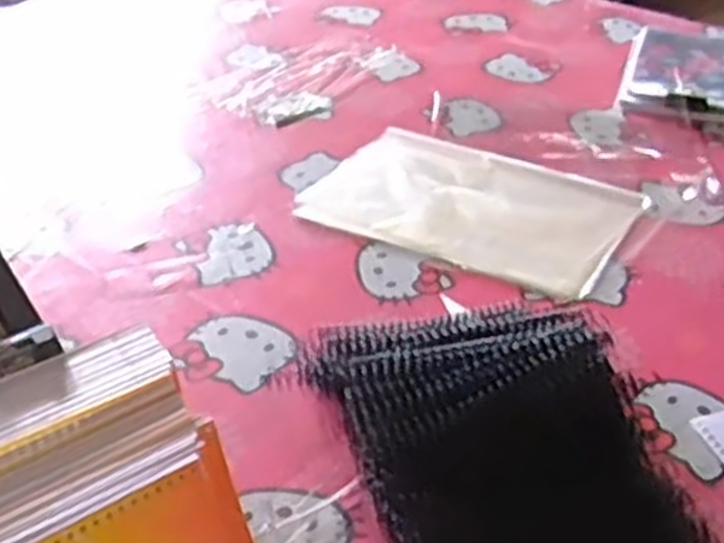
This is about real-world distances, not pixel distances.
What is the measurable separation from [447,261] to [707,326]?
197 mm

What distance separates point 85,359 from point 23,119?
54.5cm

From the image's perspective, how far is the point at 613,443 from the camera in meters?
0.528

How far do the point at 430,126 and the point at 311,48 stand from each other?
248mm

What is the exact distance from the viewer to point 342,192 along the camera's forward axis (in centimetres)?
83.2

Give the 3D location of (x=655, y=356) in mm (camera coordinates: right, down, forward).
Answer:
(202, 58, 649)

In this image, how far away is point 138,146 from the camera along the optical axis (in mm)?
910

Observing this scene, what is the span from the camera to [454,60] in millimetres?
1079

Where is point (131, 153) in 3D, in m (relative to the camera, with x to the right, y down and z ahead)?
(-0.213, -0.109, 0.898)

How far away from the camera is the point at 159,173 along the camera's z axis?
2.830ft

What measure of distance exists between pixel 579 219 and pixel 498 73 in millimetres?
332

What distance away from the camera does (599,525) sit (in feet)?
1.672

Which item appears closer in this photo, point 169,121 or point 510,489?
point 510,489

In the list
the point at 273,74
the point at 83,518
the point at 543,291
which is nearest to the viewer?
the point at 83,518

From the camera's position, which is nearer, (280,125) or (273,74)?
(280,125)

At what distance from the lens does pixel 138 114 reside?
989 mm

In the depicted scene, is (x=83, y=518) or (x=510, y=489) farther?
(x=510, y=489)

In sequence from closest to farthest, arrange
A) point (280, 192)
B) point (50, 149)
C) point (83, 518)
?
1. point (83, 518)
2. point (280, 192)
3. point (50, 149)

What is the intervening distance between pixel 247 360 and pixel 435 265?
169 mm

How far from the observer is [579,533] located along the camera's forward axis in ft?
1.676

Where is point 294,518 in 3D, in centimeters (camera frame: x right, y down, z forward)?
(-3.7, 13.9, 53.9)

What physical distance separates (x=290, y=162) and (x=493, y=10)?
0.471m

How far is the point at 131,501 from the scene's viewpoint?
0.465 m
